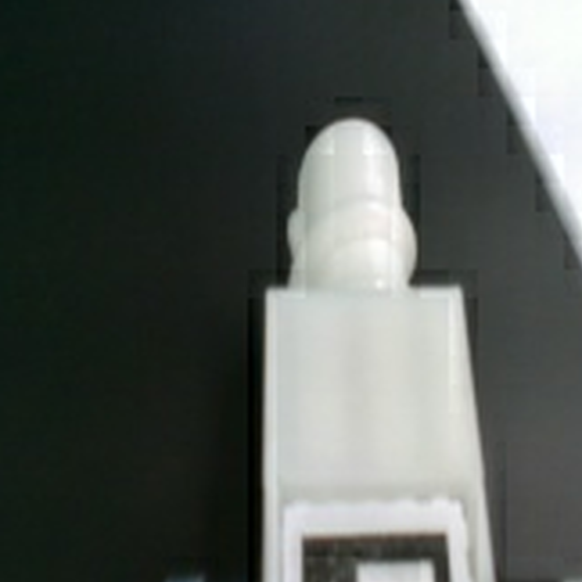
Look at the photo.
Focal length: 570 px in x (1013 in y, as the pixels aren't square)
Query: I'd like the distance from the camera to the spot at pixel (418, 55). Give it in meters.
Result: 0.154
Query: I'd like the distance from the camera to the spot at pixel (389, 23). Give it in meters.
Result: 0.157
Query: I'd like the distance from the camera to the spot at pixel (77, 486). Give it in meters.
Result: 0.109
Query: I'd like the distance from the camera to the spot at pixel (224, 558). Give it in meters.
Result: 0.106
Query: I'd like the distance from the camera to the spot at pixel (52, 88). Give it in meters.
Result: 0.142
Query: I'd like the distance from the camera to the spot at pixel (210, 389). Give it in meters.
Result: 0.117
